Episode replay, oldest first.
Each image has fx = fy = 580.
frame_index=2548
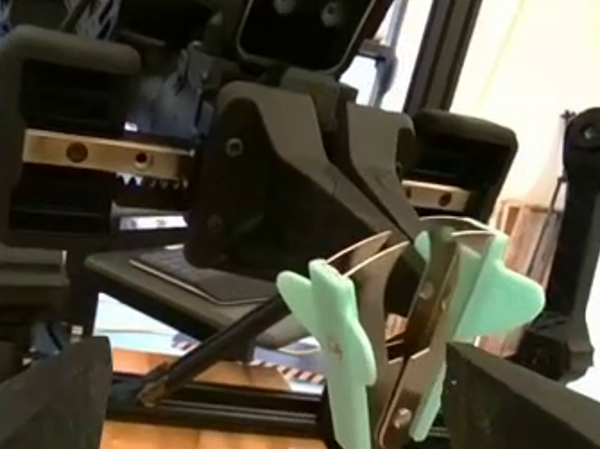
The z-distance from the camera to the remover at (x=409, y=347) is 11.9 cm.
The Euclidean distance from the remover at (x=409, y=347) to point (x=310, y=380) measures 64.8 cm.
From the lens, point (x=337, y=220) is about 15.1 cm away.
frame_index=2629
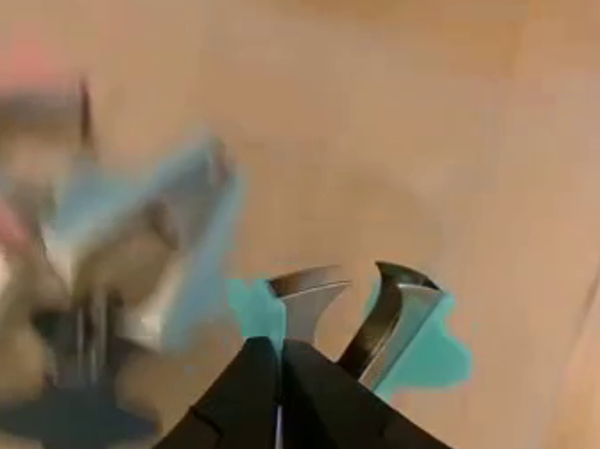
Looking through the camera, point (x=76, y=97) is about 16.6 cm away.
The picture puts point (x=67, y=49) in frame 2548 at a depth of 14.8 cm.
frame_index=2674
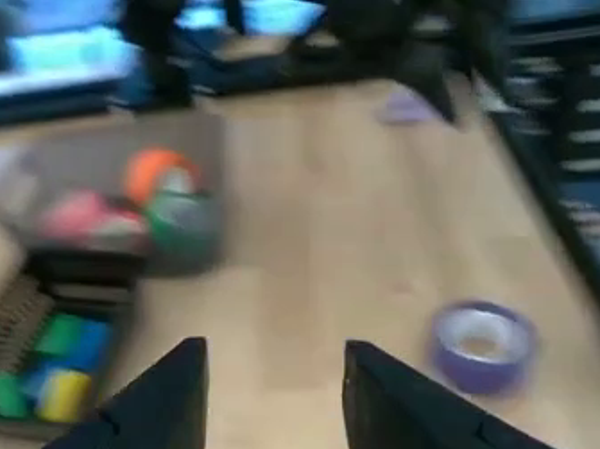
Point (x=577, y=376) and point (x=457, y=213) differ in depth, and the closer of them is point (x=577, y=376).
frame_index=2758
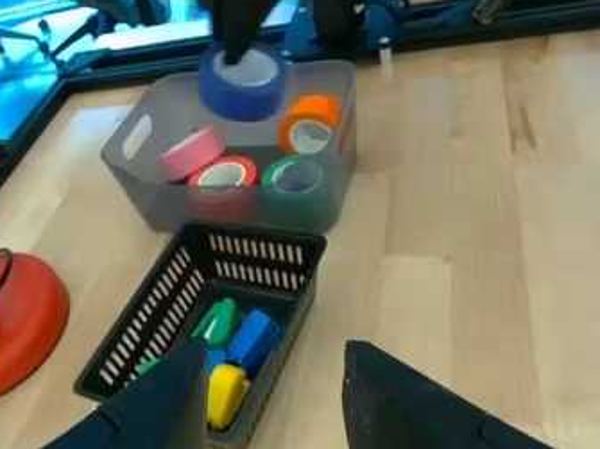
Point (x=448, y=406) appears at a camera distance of 7.9 cm.
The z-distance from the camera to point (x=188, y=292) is 42.1 cm.
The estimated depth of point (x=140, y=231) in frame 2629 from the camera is 16.4 cm.
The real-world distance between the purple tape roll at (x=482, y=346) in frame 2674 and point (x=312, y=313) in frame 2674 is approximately 12.2 cm.
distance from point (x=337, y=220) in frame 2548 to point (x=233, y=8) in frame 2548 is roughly 9.1 cm
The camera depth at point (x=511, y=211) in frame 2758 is 45.5 cm.
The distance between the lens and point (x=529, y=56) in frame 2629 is 20.8 cm.
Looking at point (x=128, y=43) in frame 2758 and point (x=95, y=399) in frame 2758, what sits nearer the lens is point (x=95, y=399) in frame 2758.
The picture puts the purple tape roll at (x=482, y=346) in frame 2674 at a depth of 40.8 cm.
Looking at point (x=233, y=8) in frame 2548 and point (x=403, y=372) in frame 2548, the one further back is point (x=233, y=8) in frame 2548.
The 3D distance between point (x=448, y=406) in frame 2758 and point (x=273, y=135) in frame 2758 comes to 46.5 cm.
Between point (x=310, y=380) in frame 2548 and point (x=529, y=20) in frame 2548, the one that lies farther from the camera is point (x=529, y=20) in frame 2548.
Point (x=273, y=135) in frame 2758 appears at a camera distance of 53.0 cm.
